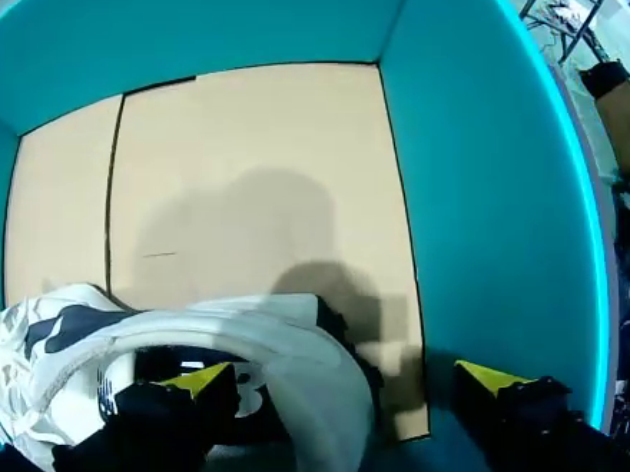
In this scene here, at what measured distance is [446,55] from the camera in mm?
120

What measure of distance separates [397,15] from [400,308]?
199mm

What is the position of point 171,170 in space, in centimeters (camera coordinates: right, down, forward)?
(-9.9, -4.6, 18.9)

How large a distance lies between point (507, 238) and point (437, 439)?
144 mm

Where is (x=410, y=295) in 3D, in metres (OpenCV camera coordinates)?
(0.061, 0.038, 0.186)

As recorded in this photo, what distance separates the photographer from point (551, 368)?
2.77 inches

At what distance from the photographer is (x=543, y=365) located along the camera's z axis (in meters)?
0.075

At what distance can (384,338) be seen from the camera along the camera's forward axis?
0.179m

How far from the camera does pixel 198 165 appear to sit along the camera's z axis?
0.628 ft

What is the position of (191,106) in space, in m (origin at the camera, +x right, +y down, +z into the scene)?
(-0.093, -0.097, 0.199)

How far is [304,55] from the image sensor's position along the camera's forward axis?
201 mm

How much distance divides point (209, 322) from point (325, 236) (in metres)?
0.109

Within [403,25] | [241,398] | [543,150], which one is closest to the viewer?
[543,150]

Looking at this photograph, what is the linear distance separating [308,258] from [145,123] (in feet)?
0.530

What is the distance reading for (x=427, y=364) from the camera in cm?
17.4

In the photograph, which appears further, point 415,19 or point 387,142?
point 387,142

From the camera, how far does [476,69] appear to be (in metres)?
0.100

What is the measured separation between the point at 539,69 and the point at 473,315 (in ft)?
0.357

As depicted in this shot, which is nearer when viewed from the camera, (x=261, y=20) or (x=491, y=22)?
(x=491, y=22)

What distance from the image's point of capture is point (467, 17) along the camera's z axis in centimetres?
9.5

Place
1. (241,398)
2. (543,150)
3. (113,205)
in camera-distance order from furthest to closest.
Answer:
(113,205) → (241,398) → (543,150)

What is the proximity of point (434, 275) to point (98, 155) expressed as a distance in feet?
0.839

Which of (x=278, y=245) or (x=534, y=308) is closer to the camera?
(x=534, y=308)
